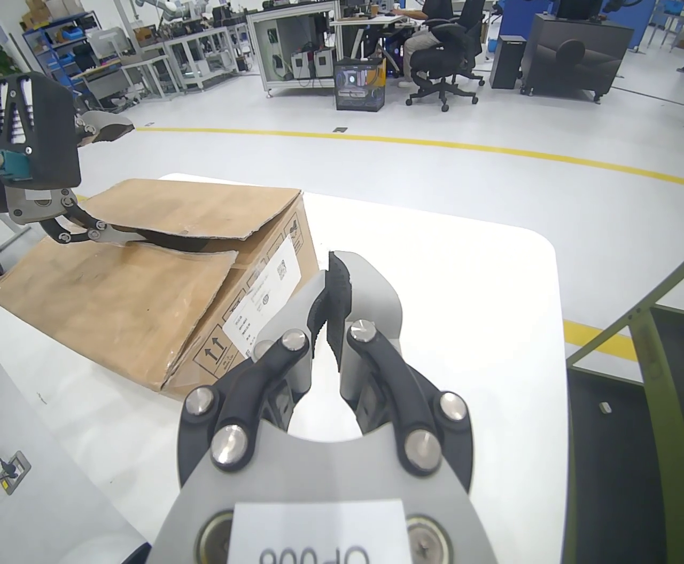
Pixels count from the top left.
The white label at pixel 266,289 sits 266 mm from the camera.
In the comparison between point 535,501 and point 387,326, the closer to the camera is point 387,326.
Of point 502,478 and point 171,2, the one farther from the camera is point 171,2.
In this image, the depth of point 218,502 is roughly 51 mm.
